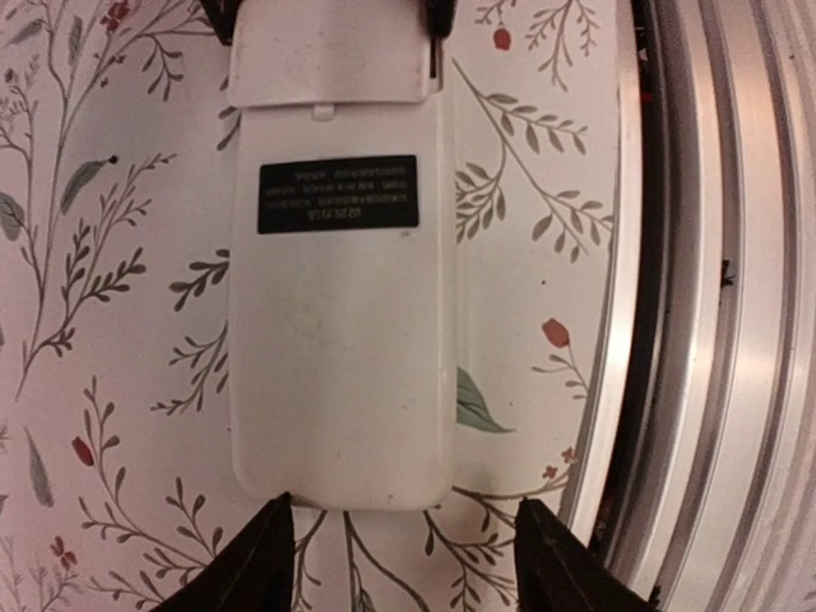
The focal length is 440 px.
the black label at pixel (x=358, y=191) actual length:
0.036 m
